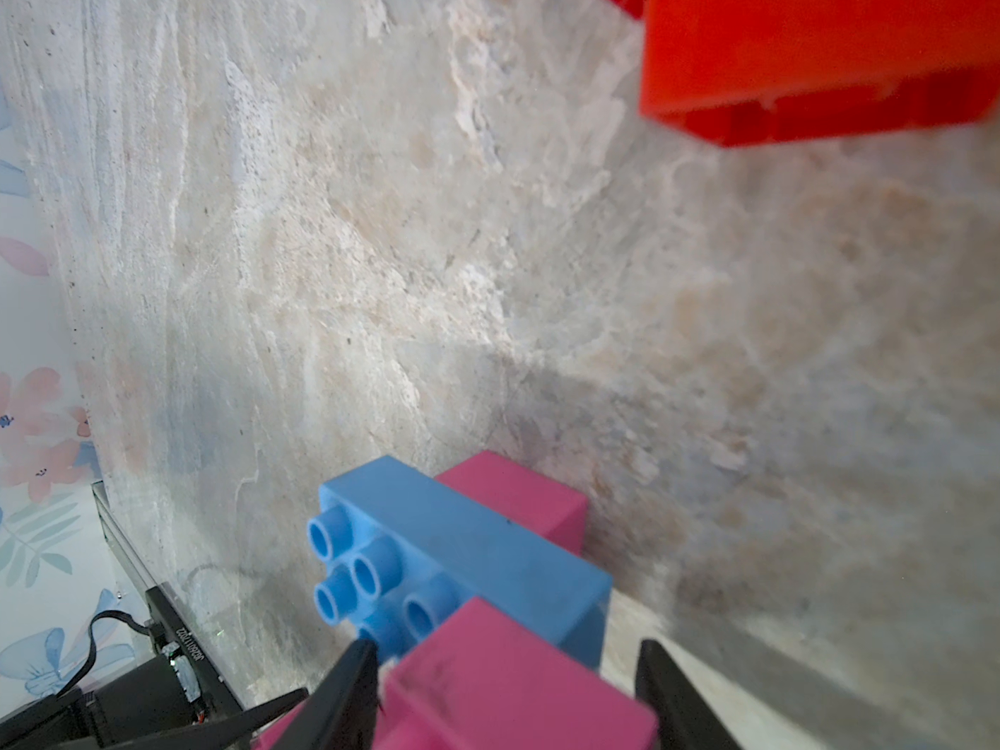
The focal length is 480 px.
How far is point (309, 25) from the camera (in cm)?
13.0
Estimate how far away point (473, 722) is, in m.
0.061
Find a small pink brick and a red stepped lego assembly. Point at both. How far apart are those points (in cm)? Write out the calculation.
Small pink brick: pixel (509, 734), depth ~ 6.1 cm
Red stepped lego assembly: pixel (786, 53), depth ~ 4.3 cm
Gap across the image ~ 7.3 cm
Depth gap = 6.1 - 4.3 = 1.8 cm
Distance = sqrt(gap across the image**2 + depth gap**2) = sqrt(7.3**2 + 1.8**2) = 7.5 cm
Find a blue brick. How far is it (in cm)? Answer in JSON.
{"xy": [414, 551], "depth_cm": 8.8}
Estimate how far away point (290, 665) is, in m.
0.261
